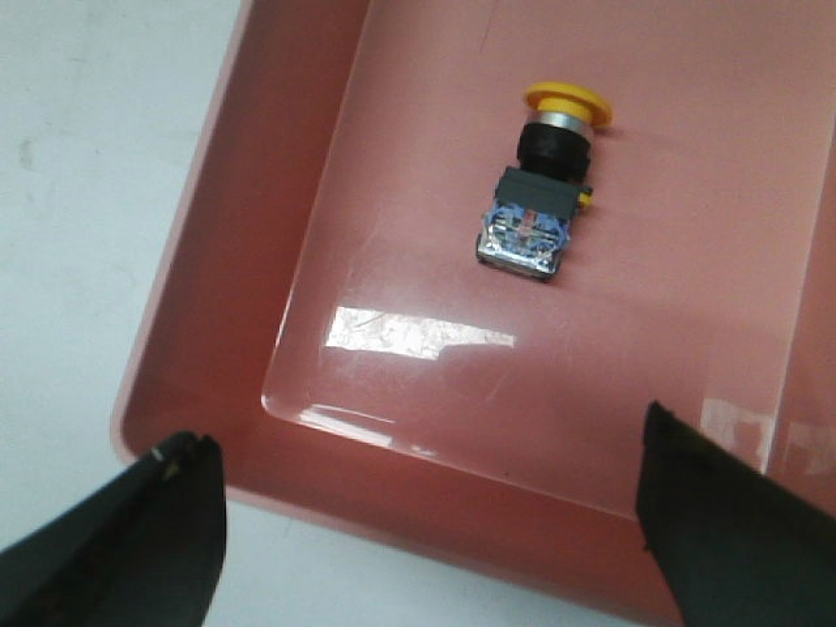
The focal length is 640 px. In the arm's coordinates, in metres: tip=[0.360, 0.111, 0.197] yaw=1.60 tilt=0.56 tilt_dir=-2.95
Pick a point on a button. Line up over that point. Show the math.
Button: at (544, 182)
Where the gripper would land: (468, 442)
Offset right in the image: about 0.037 m
Offset up in the image: about 0.106 m
Image right, in the arm's axes = (cos(yaw), sin(yaw)) = (cos(1.60), sin(1.60)) = (-0.029, 1.000)
Image up, in the arm's axes = (-sin(yaw), cos(yaw)) = (-1.000, -0.029)
Move = offset right * image right + offset up * image up = 0.037 * (-0.029, 1.000) + 0.106 * (-1.000, -0.029) = (-0.107, 0.034) m
Goal = tip + move = (0.360, 0.111) + (-0.107, 0.034) = (0.253, 0.145) m
Length of the move = sqrt((-0.107)^2 + 0.034^2) = 0.112 m
Already lined up (within 0.02 m)? 0.112 >= 0.02, so no
